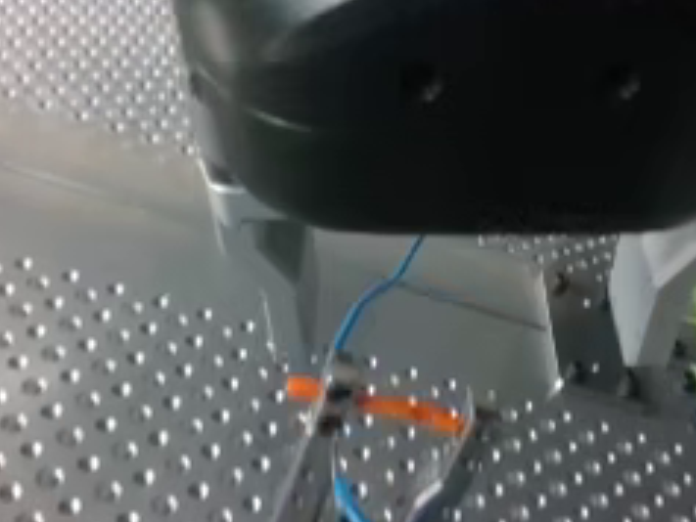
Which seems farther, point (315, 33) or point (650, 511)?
point (650, 511)

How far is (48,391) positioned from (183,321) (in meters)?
0.074

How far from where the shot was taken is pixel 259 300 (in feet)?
1.414

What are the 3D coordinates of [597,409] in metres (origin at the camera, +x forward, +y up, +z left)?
(0.439, -0.075, -0.125)

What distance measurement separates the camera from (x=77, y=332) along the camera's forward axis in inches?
14.90

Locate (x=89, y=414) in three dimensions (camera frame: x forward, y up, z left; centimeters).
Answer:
(34.5, -5.9, 9.8)

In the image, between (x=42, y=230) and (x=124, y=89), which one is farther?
(x=124, y=89)

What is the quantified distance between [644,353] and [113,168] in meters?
0.375

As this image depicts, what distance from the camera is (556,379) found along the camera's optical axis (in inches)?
17.58

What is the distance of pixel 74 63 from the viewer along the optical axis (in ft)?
1.860

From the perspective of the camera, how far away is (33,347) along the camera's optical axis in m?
0.366

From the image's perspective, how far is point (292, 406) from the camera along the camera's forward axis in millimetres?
379

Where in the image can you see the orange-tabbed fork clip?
[377, 406]

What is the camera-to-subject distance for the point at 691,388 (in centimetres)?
47.7

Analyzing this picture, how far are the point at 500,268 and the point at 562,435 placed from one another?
0.440 feet

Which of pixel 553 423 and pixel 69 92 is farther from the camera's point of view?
pixel 69 92

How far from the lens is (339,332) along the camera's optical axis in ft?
1.354

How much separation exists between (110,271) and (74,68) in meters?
0.196
